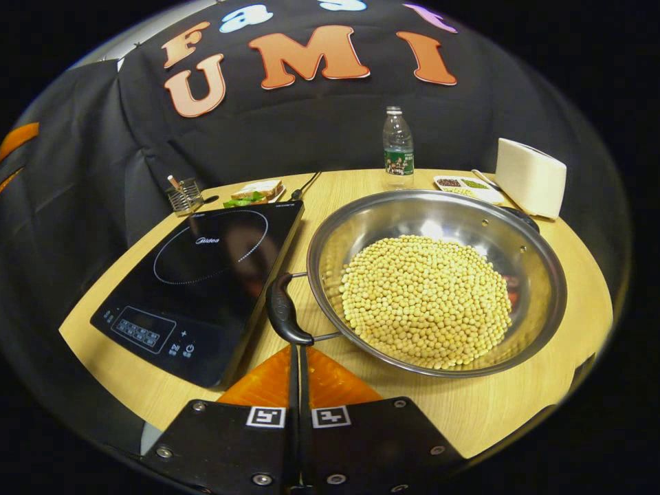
Which is farther out, the plate at column 278, row 195 or the induction cooktop at column 199, row 276?
Answer: The plate.
please estimate depth for the point at column 356, row 413
Answer: 2.5 in.
In the actual world, the point at column 323, row 147 is how far from the plate at column 278, row 195?
Answer: 12.2 in.
Quick one: depth of the point at column 323, row 147?
Answer: 26.6 in.
Measure the straight-line distance from the induction cooktop at column 199, row 276 to the point at column 246, row 309.
Answer: 3.7 in.
Report the depth difference of the point at column 246, row 93 with respect to the point at column 246, row 309.
Answer: 13.8 in.
Camera-to-point at column 222, row 122 range?
Answer: 24.1 in.
i need the depth for the point at column 466, row 150
Answer: 23.5 in.
